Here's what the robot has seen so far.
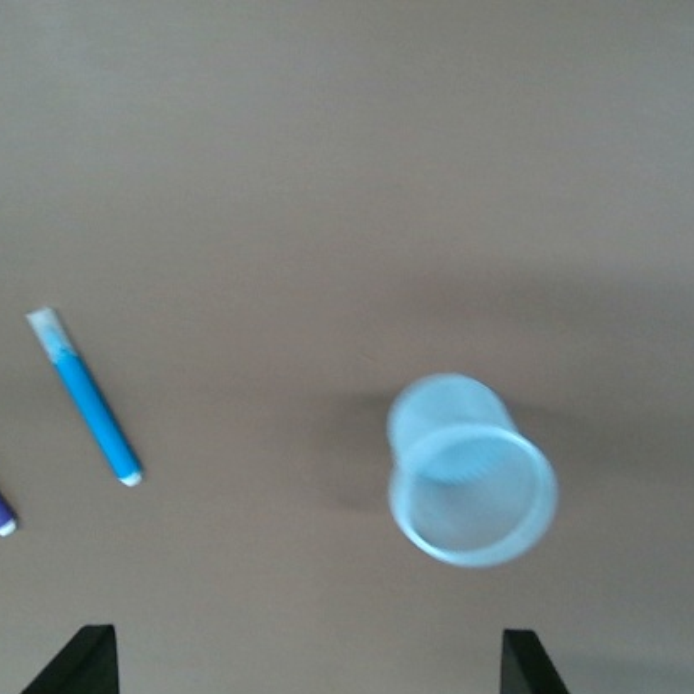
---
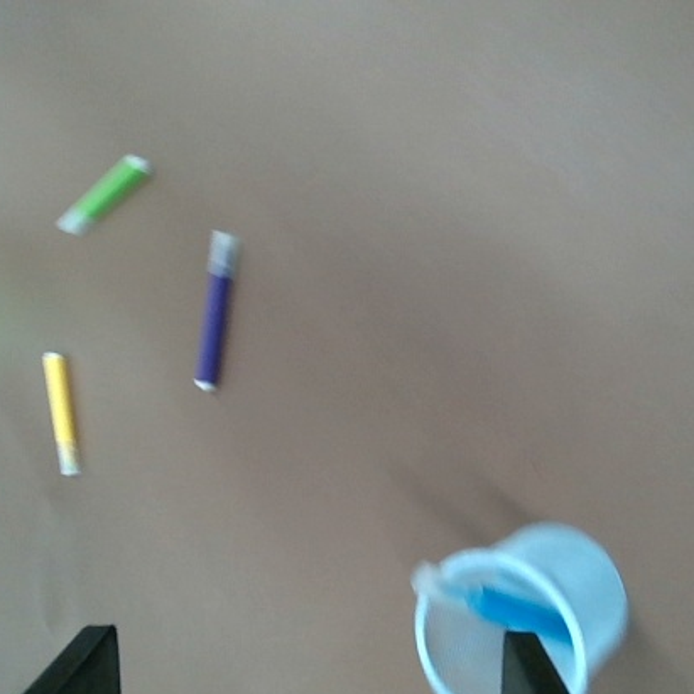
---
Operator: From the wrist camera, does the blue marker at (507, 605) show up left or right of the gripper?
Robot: right
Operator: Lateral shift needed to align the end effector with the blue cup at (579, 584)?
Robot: right: 12.7 cm
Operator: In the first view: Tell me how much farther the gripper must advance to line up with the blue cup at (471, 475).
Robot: 30.5 cm
